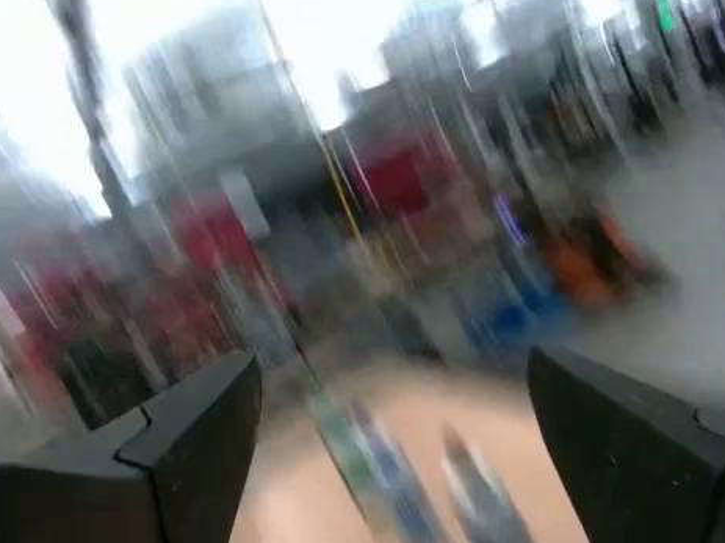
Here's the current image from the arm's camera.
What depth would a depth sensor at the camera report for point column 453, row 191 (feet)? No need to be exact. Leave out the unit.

12

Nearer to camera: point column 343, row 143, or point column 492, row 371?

point column 492, row 371

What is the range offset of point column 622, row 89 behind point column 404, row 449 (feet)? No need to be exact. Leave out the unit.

11

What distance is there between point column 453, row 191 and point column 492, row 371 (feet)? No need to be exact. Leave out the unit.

5

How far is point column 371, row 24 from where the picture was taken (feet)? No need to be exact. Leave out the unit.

11

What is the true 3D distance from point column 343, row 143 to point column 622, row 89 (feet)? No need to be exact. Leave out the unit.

7

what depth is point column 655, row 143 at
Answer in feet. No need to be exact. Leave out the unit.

13

